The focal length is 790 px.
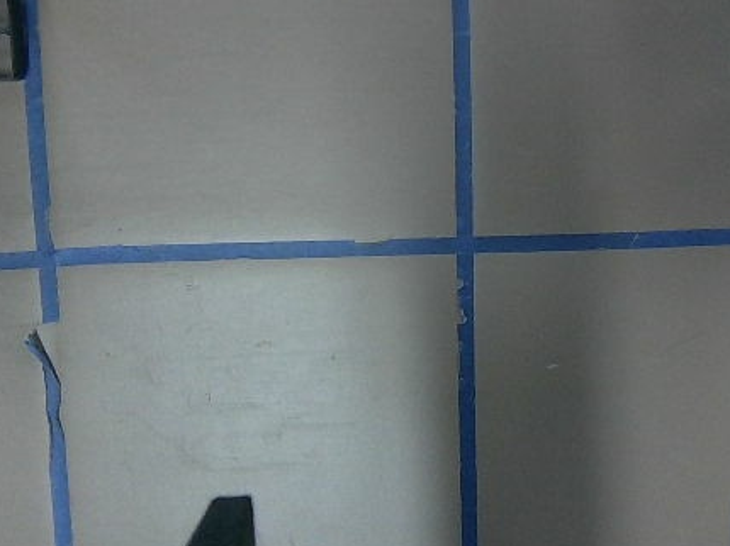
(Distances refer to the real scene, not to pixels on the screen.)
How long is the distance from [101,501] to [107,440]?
0.037m

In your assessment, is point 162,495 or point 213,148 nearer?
point 213,148

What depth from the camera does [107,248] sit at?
18.25 inches

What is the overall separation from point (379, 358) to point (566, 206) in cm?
14.1

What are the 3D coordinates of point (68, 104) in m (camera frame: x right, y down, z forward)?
(-0.166, -0.095, 0.453)

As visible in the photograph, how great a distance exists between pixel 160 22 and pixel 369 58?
0.387 ft

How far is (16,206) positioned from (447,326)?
255 millimetres

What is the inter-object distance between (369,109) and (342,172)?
0.128 feet

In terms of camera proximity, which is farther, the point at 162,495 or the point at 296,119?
the point at 162,495

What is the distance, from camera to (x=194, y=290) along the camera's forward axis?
1.526ft

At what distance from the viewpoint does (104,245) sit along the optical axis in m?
0.463

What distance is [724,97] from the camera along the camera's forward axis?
0.438 metres

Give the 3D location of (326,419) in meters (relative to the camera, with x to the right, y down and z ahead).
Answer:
(-0.022, 0.086, 0.472)

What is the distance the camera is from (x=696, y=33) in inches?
17.06

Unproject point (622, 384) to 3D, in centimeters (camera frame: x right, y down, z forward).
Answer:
(15.3, 6.6, 46.3)

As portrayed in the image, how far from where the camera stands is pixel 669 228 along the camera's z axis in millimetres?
449

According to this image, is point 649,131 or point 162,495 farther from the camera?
point 162,495

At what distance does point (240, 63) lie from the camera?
0.446m

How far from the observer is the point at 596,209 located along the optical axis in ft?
1.474

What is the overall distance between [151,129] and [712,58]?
0.323m

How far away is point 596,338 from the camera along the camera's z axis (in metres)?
0.460
